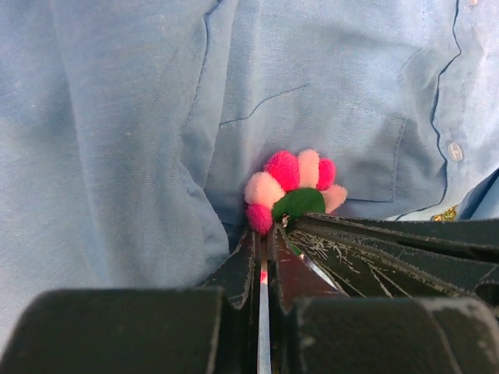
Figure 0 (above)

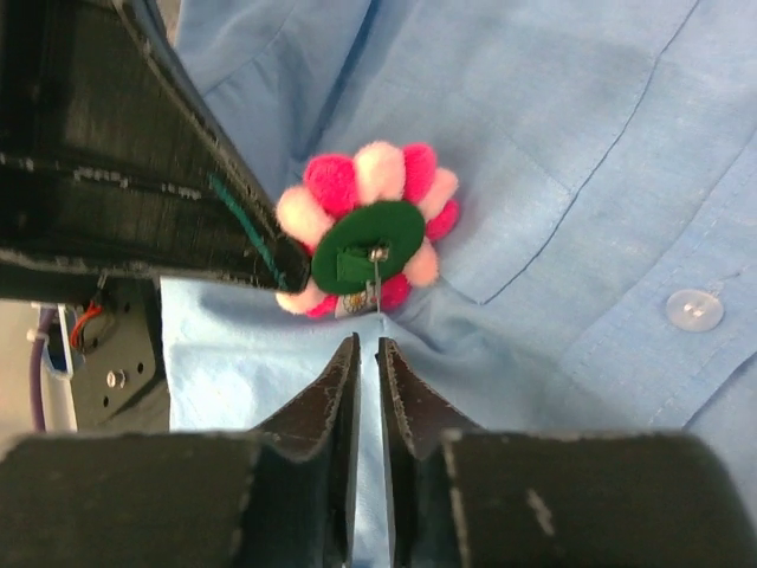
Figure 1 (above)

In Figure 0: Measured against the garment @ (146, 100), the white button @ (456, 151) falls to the right in the image.
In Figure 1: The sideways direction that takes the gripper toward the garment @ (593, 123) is right.
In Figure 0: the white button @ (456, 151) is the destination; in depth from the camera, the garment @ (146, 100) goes farther
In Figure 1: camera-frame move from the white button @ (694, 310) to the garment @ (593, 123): 0.5 inches to the left, 2.2 inches up and 1.1 inches forward
